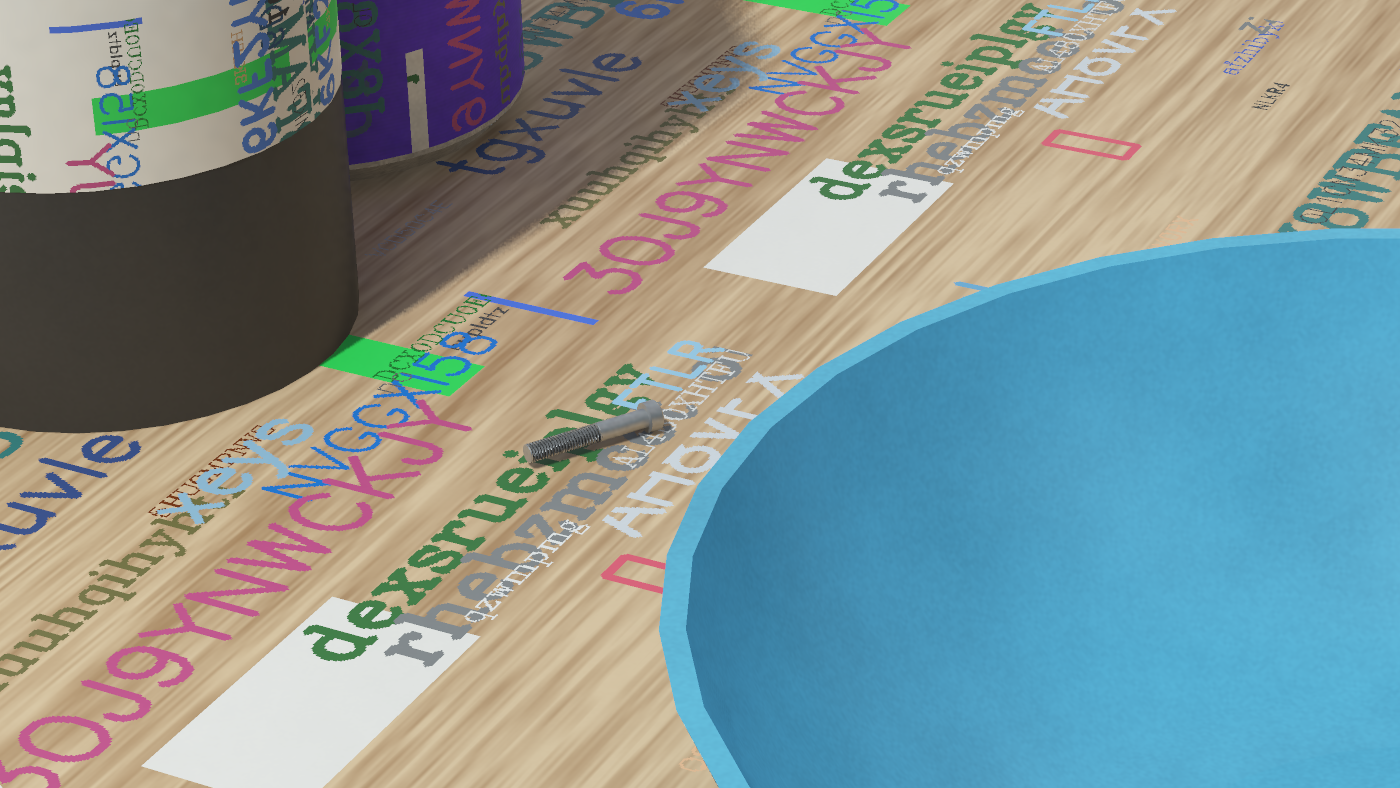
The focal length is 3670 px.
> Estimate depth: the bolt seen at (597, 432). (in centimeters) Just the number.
54.2
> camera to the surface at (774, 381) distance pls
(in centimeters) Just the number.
56.1
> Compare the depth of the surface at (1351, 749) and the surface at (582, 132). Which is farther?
surface at (582, 132)
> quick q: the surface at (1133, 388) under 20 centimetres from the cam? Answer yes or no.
no
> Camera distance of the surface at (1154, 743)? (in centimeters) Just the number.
46.3
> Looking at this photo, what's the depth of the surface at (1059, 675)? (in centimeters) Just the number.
46.5
